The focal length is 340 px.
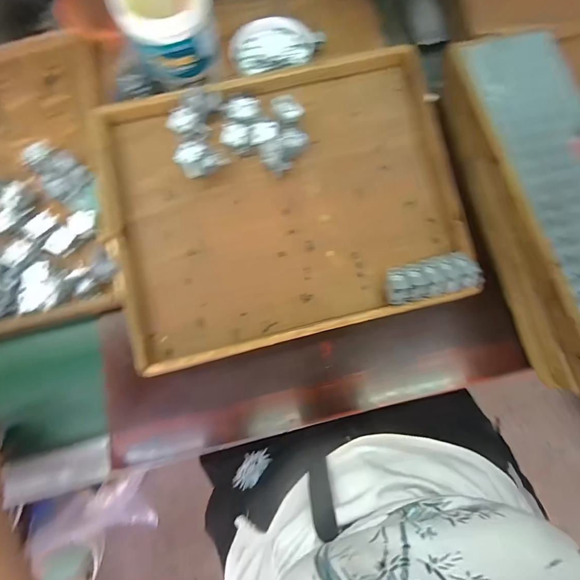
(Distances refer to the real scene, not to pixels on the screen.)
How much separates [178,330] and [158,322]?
33 millimetres

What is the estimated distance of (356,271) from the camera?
50.6 centimetres

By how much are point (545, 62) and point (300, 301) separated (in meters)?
0.47

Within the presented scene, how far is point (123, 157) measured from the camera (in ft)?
1.63

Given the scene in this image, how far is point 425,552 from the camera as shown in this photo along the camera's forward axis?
0.24 m

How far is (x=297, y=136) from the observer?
19.08 inches

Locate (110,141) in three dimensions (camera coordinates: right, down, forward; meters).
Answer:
(-0.263, -0.220, 0.492)

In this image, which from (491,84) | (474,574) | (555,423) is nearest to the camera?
(474,574)

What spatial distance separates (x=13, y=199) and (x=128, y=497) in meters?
0.70

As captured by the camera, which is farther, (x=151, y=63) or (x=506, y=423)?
(x=506, y=423)

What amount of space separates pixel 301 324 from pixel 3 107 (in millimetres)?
616

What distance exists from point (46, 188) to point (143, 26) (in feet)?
0.90

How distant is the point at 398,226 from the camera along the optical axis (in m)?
0.50

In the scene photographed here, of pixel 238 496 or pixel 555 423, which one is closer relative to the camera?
pixel 238 496

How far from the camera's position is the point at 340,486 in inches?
14.53

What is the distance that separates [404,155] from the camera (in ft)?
1.61

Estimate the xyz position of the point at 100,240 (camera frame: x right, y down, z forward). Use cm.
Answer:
(-27.7, -7.6, 50.6)

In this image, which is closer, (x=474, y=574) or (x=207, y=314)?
(x=474, y=574)

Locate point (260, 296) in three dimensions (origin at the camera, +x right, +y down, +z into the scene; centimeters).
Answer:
(-4.3, 0.6, 50.8)

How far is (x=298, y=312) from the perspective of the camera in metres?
0.51

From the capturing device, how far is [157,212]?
0.49 metres

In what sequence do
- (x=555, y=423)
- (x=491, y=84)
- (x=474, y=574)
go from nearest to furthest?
(x=474, y=574) → (x=491, y=84) → (x=555, y=423)

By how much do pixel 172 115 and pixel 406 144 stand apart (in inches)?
13.85
